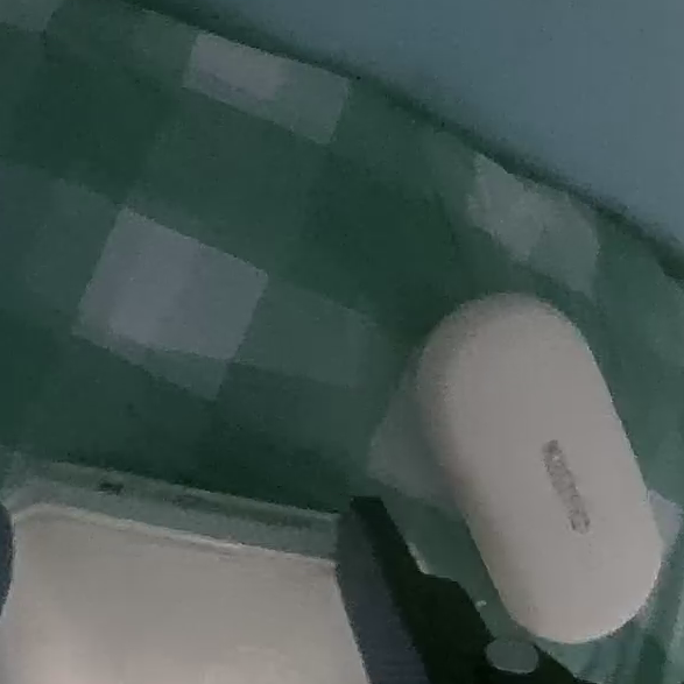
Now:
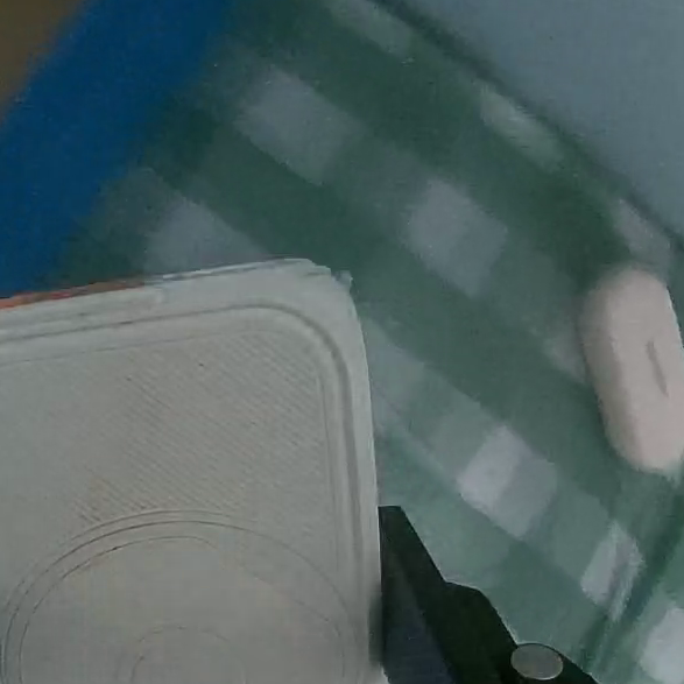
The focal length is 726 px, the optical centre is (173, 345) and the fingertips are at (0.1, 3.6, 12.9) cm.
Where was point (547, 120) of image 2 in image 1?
[319, 60]
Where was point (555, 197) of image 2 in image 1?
[349, 200]
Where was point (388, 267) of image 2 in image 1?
[64, 374]
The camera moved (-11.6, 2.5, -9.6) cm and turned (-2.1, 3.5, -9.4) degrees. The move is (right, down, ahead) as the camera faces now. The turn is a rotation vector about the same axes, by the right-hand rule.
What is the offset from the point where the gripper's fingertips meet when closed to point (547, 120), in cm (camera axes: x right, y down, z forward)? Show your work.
Match in image 1: (319, 60)
Lens distortion: too large to triangulate
Estimated depth ≈ 24.3 cm
Right of the camera ≈ 14.4 cm
Down from the camera ≈ -8.7 cm
From the fingertips = (right, down, depth) - fingertips = (14.4, -8.7, 24.3) - (0.1, 3.6, 12.9) = (14.3, -12.3, 11.4) cm
Between the fingers? no
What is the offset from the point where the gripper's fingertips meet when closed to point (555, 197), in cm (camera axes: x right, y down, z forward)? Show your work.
Match in image 1: (349, 200)
Lens distortion: too large to triangulate
Estimated depth ≈ 25.7 cm
Right of the camera ≈ 15.3 cm
Down from the camera ≈ -5.9 cm
From the fingertips = (right, down, depth) - fingertips = (15.3, -5.9, 25.7) - (0.1, 3.6, 12.9) = (15.2, -9.5, 12.8) cm
Between the fingers? no
